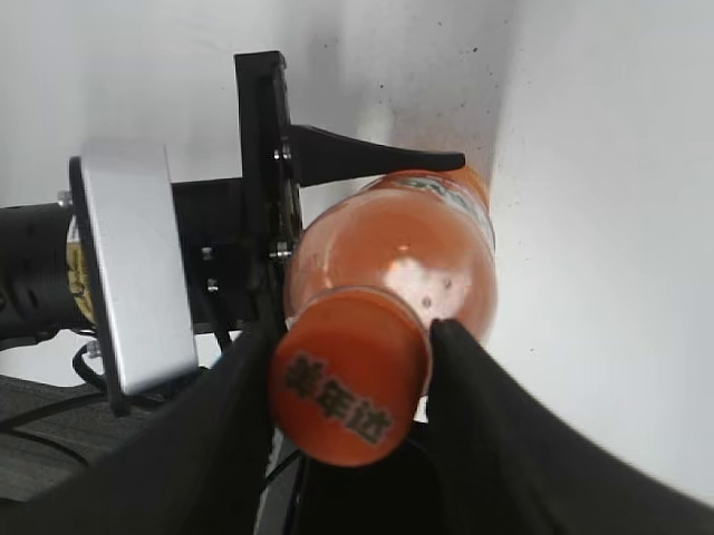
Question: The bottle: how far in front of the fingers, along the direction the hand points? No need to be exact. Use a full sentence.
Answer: In the pointing direction, the distance still to close between the jaws and the bottle is 28 mm.

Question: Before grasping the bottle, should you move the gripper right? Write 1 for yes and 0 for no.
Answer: 1

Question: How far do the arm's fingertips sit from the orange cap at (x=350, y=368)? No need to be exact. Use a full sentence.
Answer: The separation between the fingertips and the orange cap at (x=350, y=368) measures 19 mm.

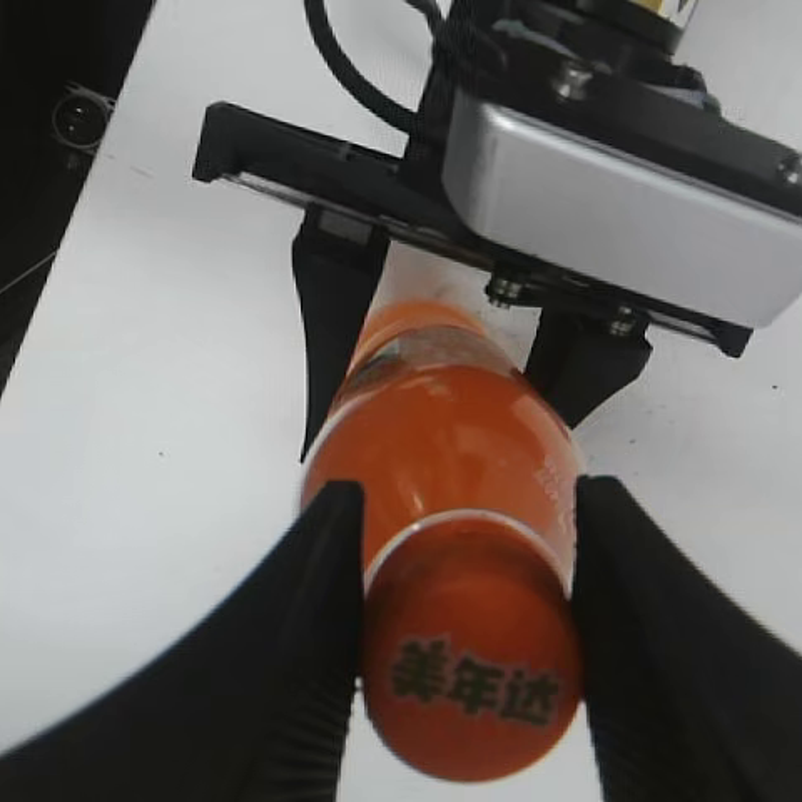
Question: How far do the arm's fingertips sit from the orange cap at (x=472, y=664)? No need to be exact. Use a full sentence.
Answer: The separation between the fingertips and the orange cap at (x=472, y=664) measures 22 mm.

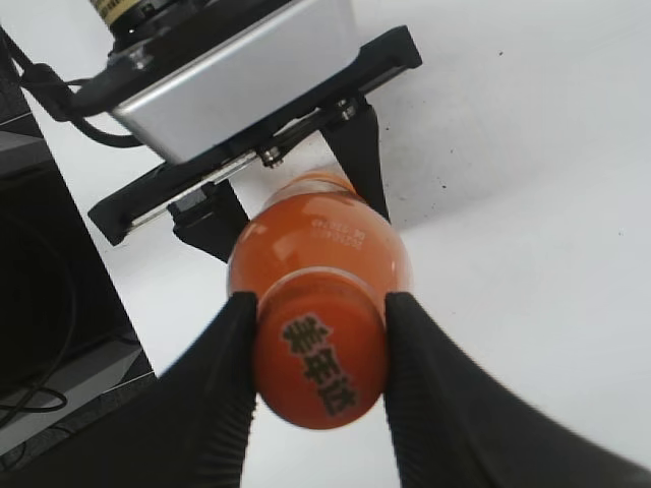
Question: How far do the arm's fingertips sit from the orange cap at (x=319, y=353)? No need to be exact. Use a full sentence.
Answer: The separation between the fingertips and the orange cap at (x=319, y=353) measures 17 mm.

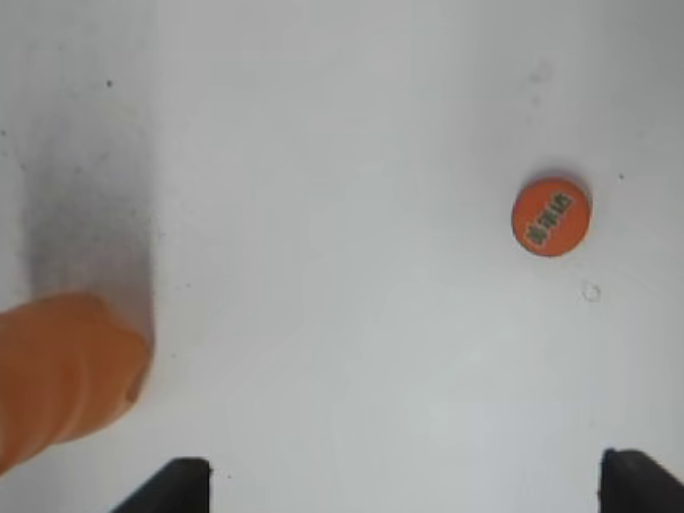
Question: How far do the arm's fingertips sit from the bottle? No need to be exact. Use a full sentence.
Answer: The separation between the fingertips and the bottle measures 201 mm.

